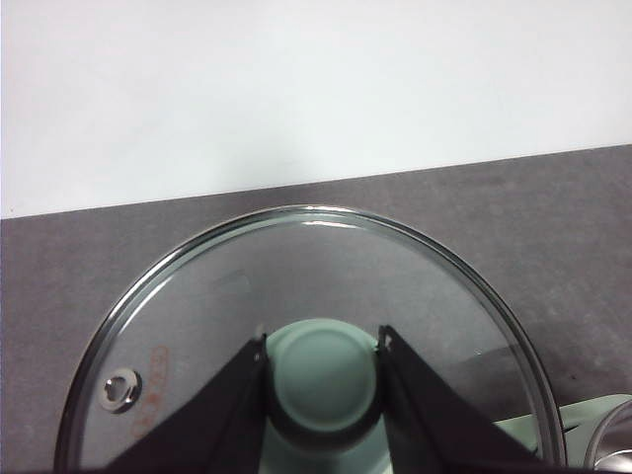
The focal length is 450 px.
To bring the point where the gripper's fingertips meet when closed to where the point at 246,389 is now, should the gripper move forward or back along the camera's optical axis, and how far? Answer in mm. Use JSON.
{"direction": "back", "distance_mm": 32}

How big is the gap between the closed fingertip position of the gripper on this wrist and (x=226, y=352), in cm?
6.2

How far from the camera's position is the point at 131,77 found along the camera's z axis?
396 mm

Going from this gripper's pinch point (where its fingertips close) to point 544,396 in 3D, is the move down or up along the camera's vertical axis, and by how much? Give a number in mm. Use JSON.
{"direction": "down", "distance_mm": 22}

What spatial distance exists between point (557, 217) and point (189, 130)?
44.3 centimetres

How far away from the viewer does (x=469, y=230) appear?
0.533 m

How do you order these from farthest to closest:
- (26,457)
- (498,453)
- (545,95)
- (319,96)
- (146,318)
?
(545,95), (319,96), (26,457), (146,318), (498,453)

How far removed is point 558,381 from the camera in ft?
1.437

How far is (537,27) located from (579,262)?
0.261 meters

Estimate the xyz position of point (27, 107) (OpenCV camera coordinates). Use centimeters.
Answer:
(-26.0, -11.5, 39.5)

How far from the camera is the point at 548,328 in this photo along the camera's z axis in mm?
469

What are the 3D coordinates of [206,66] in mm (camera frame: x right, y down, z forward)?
(-104, -153, 403)

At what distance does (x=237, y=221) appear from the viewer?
0.559ft

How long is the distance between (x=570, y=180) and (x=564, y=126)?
0.229 ft

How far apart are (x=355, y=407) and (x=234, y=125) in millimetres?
405

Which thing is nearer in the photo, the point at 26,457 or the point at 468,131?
the point at 26,457

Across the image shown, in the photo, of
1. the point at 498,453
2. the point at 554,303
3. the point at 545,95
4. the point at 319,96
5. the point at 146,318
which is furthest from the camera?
the point at 545,95

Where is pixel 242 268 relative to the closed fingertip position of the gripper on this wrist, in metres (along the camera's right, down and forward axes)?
(-0.033, -0.018, 0.052)

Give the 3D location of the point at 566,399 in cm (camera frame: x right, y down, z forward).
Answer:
(23.1, 15.4, 42.8)

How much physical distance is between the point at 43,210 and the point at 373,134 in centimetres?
37.7

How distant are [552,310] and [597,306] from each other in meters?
0.054

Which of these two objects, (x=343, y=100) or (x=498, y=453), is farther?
(x=343, y=100)

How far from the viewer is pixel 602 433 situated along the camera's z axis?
27.1cm

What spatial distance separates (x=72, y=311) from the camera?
43.9cm

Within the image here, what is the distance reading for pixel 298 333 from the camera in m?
0.107

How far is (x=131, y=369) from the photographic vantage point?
150 millimetres

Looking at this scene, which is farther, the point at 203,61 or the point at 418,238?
the point at 203,61
